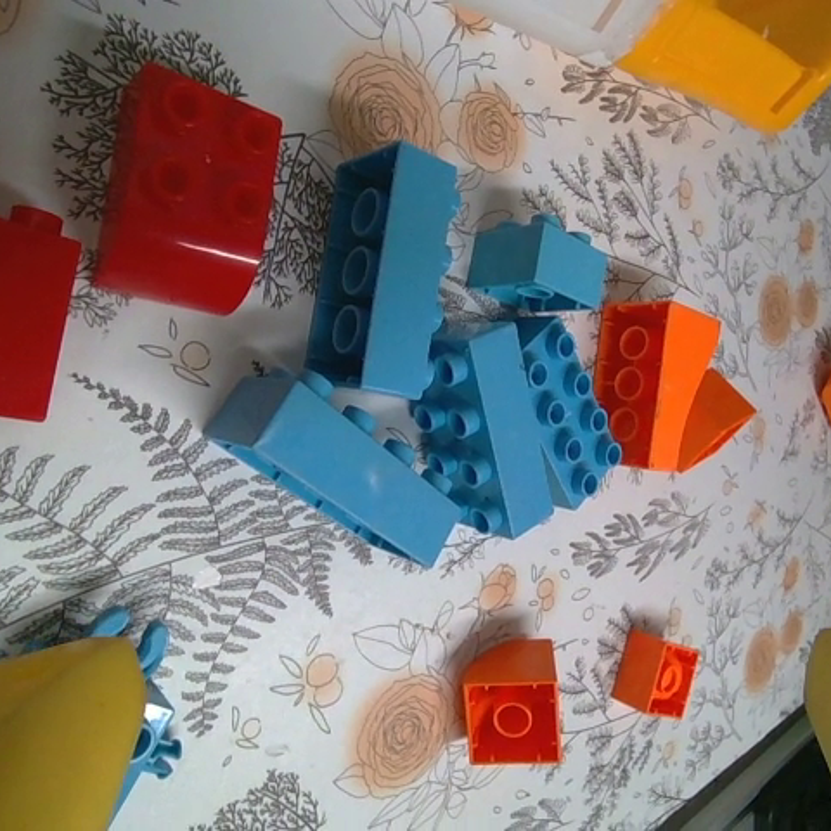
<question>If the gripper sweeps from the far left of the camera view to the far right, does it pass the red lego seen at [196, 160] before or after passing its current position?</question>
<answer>before</answer>
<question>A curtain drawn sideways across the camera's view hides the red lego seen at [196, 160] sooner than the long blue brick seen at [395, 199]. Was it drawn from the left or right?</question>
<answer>left</answer>
